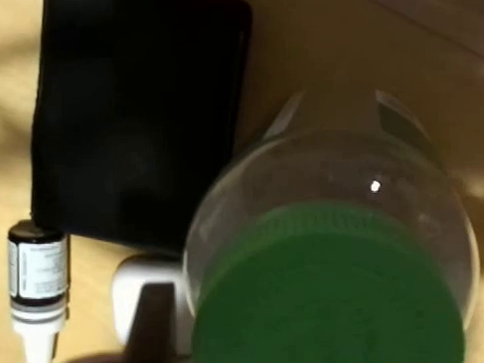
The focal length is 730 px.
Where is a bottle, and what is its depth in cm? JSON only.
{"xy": [37, 244], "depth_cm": 32.0}
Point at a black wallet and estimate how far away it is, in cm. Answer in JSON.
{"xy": [142, 50], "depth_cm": 28.5}
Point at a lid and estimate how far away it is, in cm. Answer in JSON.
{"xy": [328, 326], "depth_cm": 15.6}
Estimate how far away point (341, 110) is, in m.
0.230
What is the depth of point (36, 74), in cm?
32.2
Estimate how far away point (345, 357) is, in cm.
15.7
